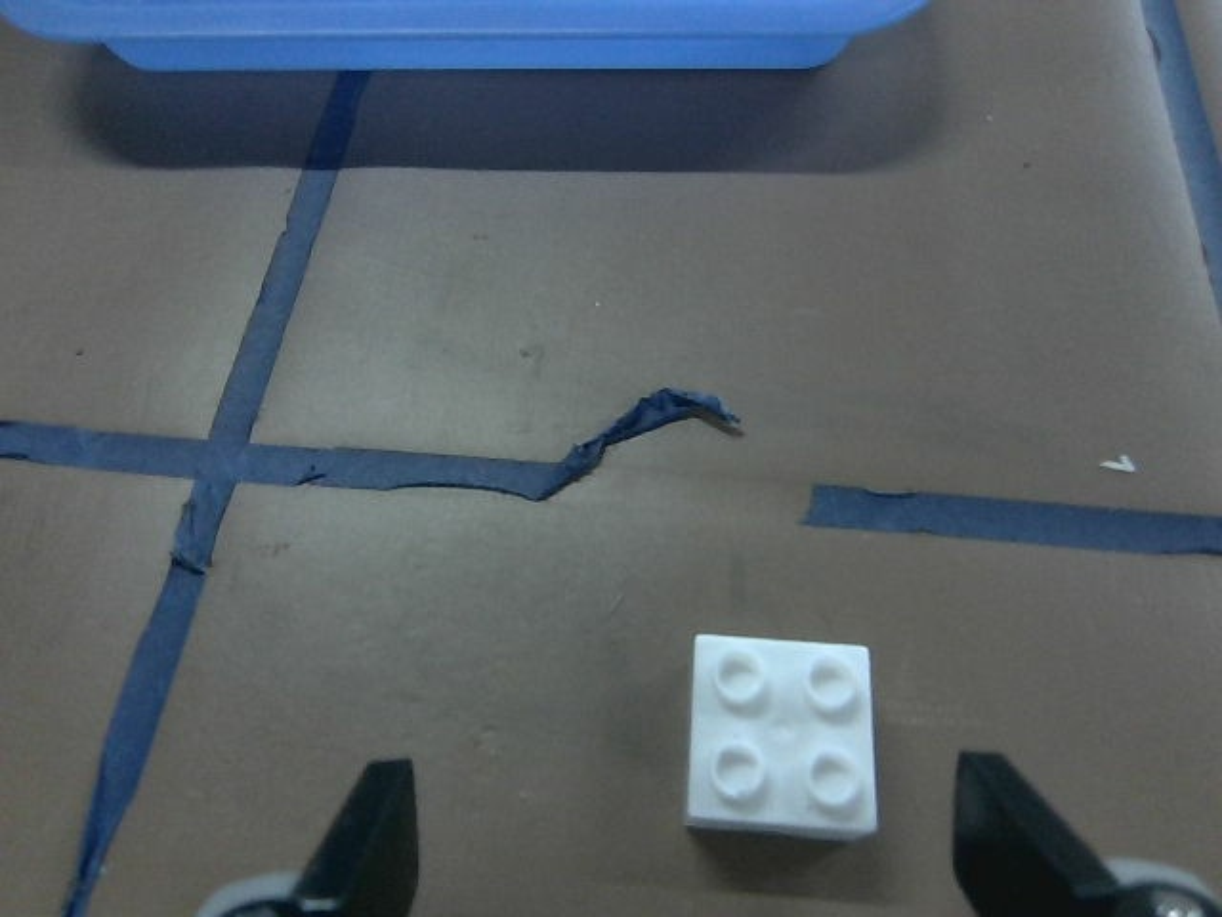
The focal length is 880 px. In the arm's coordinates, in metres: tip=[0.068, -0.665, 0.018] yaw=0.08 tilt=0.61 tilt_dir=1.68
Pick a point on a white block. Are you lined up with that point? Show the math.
White block: at (783, 725)
Going straight down, the gripper lands at: (682, 784)
Offset right in the picture ≈ 0.019 m
Offset up in the picture ≈ 0.009 m
Picture right, in the arm's axes = (cos(yaw), sin(yaw)) = (cos(0.08), sin(0.08)) = (0.997, 0.080)
Picture up, in the arm's axes = (-sin(yaw), cos(yaw)) = (-0.080, 0.997)
Move = offset right × picture right + offset up × picture up = 0.019 × (0.997, 0.080) + 0.009 × (-0.080, 0.997) = (0.018, 0.010) m
New position = tip + move = (0.068, -0.665) + (0.018, 0.010) = (0.086, -0.655) m
Distance to move = √(0.018² + 0.010²) = 0.021 m
Lined up (within 0.02 m)? 0.021 ≥ 0.02, so no
